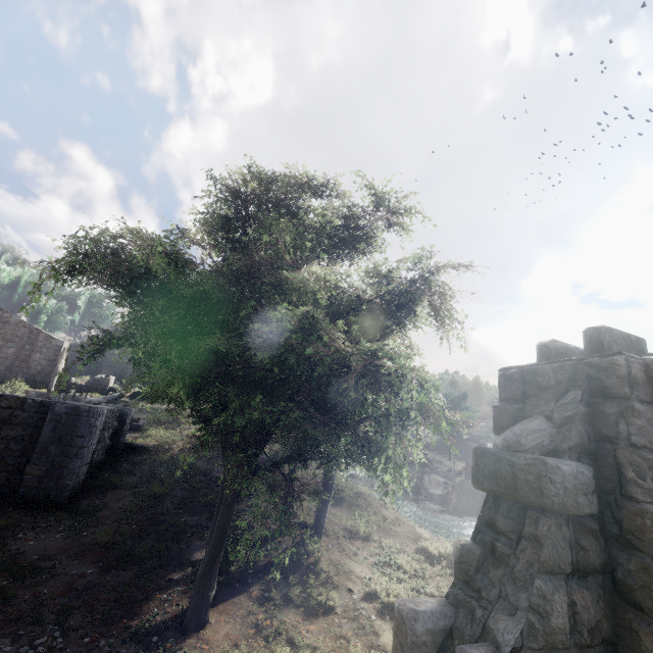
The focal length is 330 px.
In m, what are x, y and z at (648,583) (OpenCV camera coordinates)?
(2.19, 1.75, 2.22)

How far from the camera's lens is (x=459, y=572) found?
2.74 meters

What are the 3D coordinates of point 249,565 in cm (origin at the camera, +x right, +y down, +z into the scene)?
(-208, 645, 880)

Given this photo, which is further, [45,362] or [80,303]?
[80,303]

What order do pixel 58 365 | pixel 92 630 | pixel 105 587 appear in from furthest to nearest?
pixel 58 365 → pixel 105 587 → pixel 92 630

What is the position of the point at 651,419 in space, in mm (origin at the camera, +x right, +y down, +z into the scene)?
(2539, 729, 2551)

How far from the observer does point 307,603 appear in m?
7.91

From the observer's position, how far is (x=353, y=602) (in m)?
8.21

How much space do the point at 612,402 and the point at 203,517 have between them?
38.5ft

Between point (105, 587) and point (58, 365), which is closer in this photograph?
point (105, 587)

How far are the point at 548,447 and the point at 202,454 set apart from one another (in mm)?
16907

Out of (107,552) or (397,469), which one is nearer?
(397,469)

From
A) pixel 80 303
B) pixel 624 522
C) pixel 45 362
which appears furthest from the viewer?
pixel 80 303

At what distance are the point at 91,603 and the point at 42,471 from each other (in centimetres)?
563

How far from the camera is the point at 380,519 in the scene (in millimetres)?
13672

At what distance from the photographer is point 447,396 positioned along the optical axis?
65.6 meters

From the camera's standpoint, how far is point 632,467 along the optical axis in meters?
2.44

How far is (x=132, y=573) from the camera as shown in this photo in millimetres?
7988

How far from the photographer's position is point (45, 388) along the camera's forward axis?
26891mm

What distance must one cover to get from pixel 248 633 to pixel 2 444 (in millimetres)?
10008

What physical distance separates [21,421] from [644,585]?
15.2 metres

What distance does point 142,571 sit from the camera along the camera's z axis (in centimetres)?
793

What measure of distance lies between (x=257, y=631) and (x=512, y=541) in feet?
23.7
